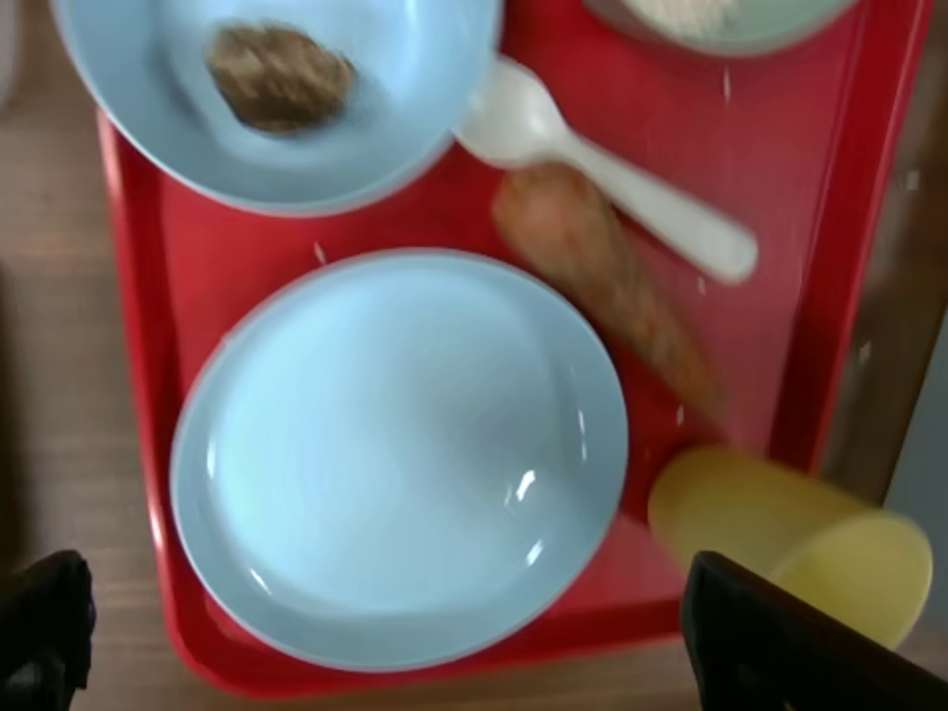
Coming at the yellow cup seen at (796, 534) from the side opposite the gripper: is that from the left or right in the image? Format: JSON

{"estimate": "right"}

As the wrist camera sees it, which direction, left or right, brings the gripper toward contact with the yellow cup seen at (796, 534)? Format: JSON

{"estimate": "right"}

